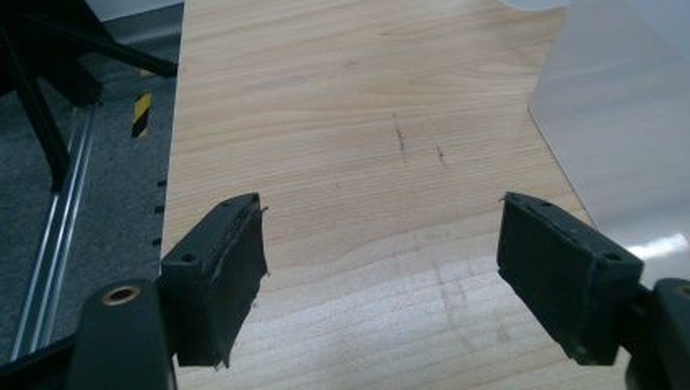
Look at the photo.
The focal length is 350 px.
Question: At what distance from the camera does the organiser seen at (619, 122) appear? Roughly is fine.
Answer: 6 inches.

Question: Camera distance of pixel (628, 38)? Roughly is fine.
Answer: 5 inches.

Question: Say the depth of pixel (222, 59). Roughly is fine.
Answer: 11 inches.

